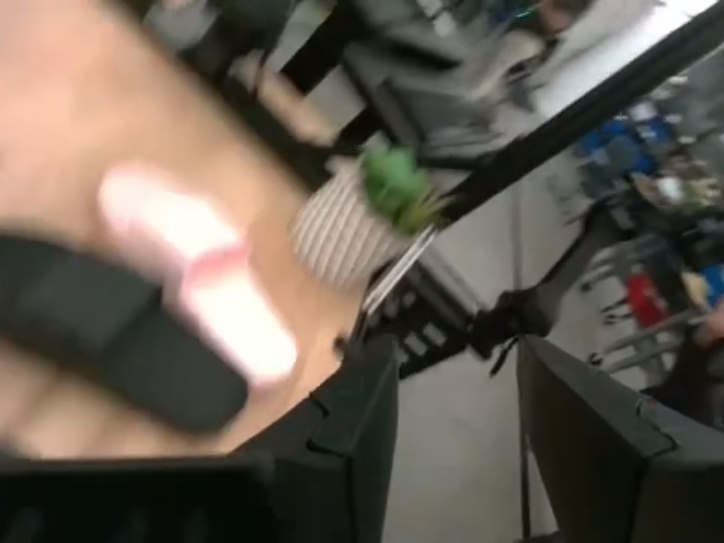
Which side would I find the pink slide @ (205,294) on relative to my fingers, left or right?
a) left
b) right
a
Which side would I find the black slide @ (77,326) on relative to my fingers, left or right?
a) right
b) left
b
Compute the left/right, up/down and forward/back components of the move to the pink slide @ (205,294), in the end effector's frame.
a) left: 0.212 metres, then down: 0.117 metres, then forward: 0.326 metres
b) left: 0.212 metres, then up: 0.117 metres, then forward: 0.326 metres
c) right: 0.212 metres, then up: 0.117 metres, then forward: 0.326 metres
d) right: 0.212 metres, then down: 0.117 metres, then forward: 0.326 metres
a
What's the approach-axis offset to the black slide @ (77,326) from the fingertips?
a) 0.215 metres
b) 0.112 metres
a
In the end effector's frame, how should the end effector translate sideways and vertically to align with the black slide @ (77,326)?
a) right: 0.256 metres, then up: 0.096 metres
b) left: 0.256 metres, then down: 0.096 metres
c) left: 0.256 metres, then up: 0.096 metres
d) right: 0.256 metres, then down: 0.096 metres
b
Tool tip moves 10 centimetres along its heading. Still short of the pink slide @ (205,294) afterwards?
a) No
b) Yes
b
